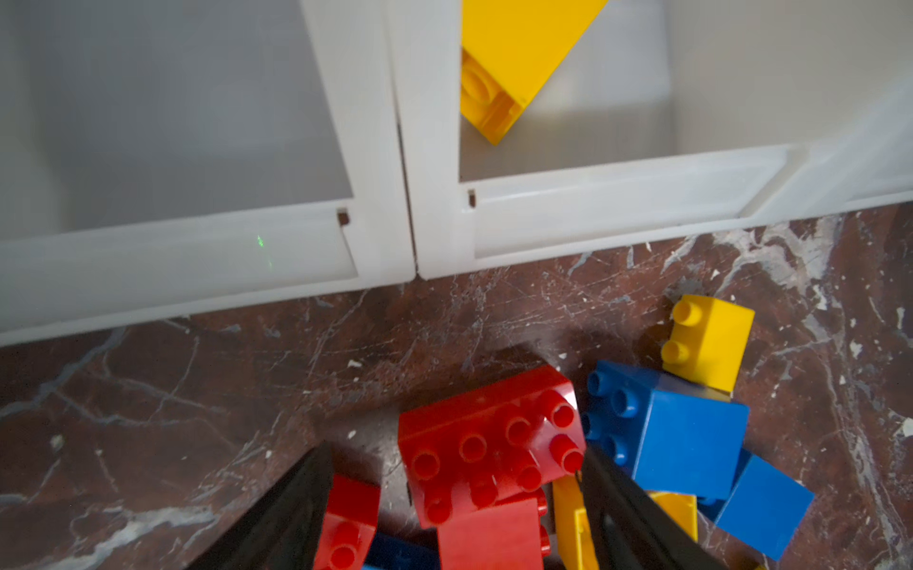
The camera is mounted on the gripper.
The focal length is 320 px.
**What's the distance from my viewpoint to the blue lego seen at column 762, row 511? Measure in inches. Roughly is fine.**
approx. 5 in

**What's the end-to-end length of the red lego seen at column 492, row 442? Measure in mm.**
approx. 62 mm

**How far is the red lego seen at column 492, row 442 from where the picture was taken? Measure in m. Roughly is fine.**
approx. 0.11 m

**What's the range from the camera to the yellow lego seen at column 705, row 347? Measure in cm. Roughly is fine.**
approx. 12 cm

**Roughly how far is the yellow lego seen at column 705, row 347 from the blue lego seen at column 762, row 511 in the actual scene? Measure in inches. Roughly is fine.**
approx. 3 in

